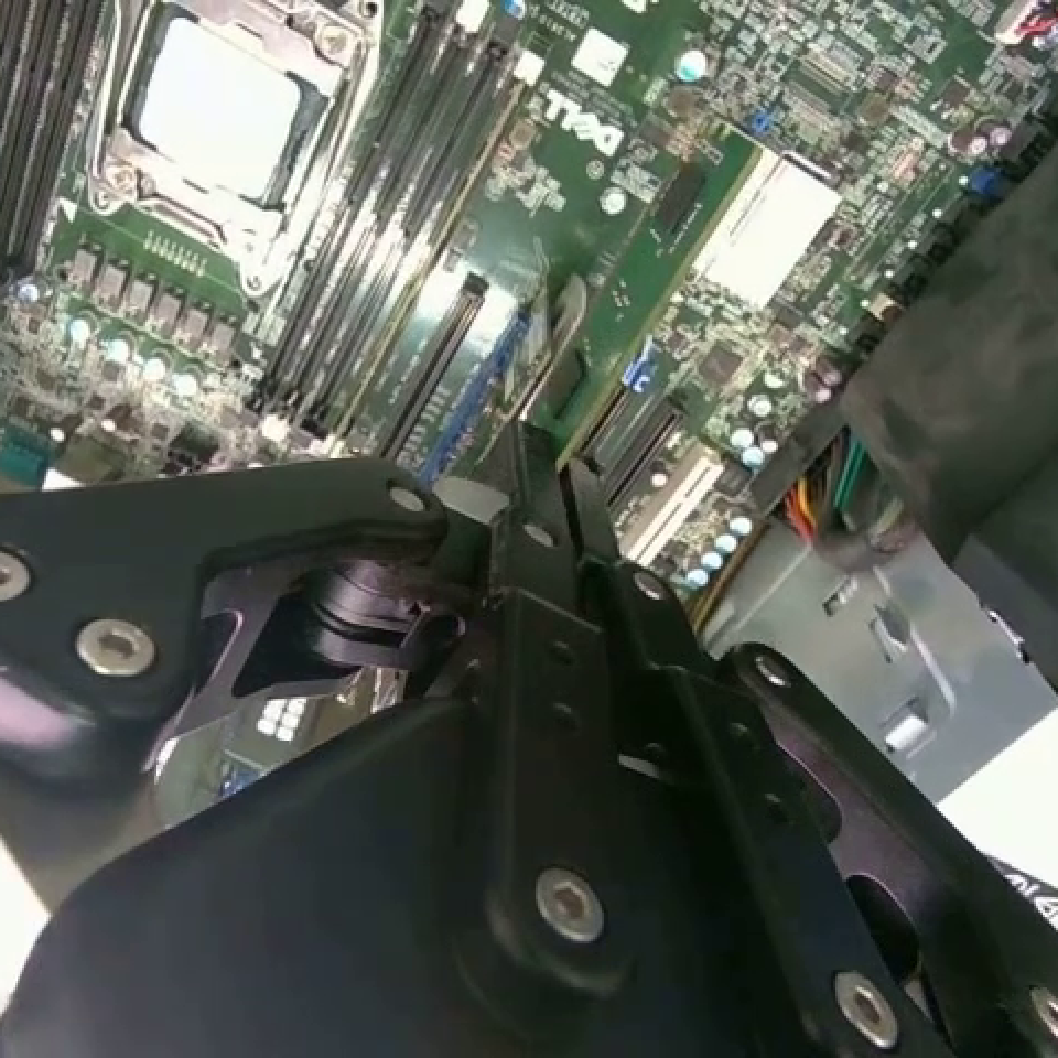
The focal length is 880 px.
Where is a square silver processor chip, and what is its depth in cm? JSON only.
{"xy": [214, 111], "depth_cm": 26.8}
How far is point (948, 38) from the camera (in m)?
0.25
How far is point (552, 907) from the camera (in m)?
0.07
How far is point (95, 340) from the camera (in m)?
0.32
